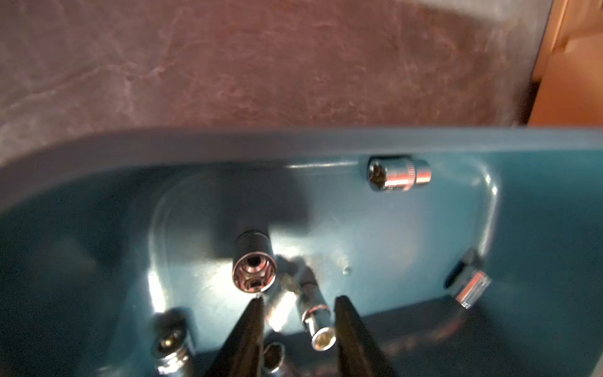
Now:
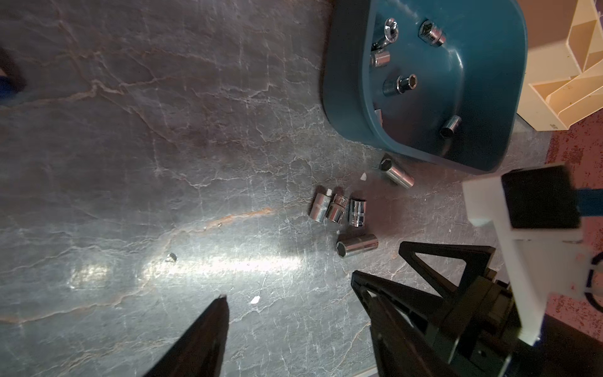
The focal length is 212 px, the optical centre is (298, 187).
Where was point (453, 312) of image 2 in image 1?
moved
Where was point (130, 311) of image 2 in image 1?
out of view
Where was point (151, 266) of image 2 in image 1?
out of view
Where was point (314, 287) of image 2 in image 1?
out of view
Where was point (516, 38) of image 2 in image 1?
out of view
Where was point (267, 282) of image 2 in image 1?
out of view
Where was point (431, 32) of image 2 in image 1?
[389, 182]
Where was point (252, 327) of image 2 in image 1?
out of view
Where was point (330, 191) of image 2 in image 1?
out of view
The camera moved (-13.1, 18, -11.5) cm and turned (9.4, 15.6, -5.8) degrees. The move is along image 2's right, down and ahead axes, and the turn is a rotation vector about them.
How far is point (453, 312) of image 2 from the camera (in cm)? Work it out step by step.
Match in image 1: it moved, so can't triangulate
Depth by eye: about 12.9 cm
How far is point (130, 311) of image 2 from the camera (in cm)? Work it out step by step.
Match in image 1: out of view, so can't triangulate
Depth by eye: about 14.5 cm
